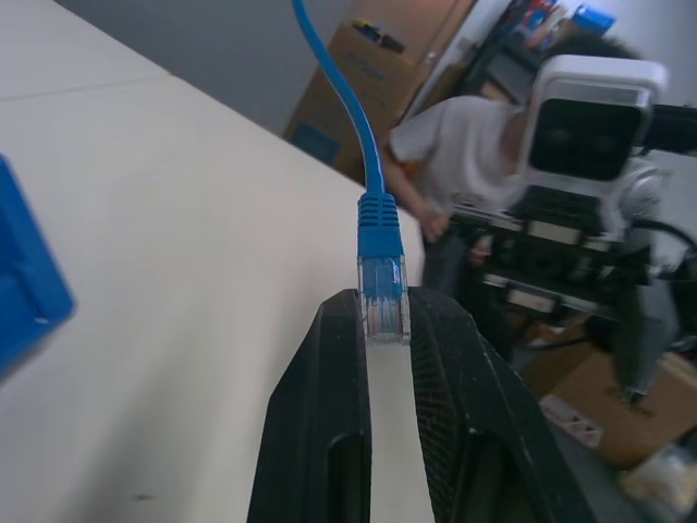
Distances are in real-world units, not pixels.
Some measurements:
The direct distance between the spot at pixel (330, 363) and the spot at pixel (646, 351) works out to 12.7 centimeters.
The direct distance between the spot at pixel (612, 223) and the spot at pixel (363, 209) works out to 12.8 centimeters.
The camera sees the spot at pixel (646, 351) at a depth of 14.2 centimeters.
